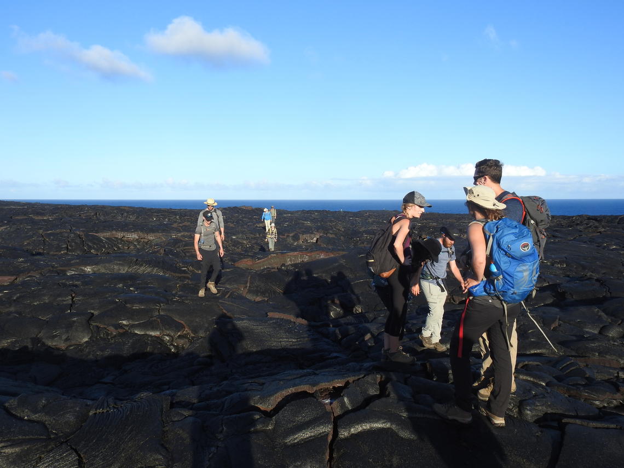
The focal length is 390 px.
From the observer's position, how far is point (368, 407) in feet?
15.3

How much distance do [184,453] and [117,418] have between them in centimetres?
113

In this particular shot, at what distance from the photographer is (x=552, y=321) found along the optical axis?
9.00 meters

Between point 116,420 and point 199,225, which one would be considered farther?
point 199,225

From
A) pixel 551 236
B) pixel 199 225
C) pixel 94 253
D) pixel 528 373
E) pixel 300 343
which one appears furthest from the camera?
pixel 551 236

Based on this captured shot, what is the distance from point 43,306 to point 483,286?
31.8 ft

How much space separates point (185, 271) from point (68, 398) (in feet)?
29.2

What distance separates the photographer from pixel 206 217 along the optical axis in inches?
399

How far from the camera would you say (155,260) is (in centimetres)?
1417

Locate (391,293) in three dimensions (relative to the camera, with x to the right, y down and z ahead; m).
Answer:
(1.16, 0.87, 5.72)

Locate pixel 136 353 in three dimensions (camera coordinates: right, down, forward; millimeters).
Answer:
(-3597, 2447, 8031)

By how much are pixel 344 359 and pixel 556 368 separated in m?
3.44

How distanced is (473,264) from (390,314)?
218cm

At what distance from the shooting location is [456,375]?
13.5 ft

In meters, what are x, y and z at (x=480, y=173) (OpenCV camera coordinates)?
(2.00, -0.71, 4.65)

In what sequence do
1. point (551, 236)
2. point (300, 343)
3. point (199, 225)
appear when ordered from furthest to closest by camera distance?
1. point (551, 236)
2. point (199, 225)
3. point (300, 343)

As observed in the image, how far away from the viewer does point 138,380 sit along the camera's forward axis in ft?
22.2

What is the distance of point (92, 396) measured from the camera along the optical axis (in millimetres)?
6047

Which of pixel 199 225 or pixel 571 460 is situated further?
pixel 199 225

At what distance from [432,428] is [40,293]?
9.82 metres

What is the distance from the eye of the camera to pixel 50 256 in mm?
14781

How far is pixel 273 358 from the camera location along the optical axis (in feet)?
25.3

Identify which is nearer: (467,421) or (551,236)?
(467,421)
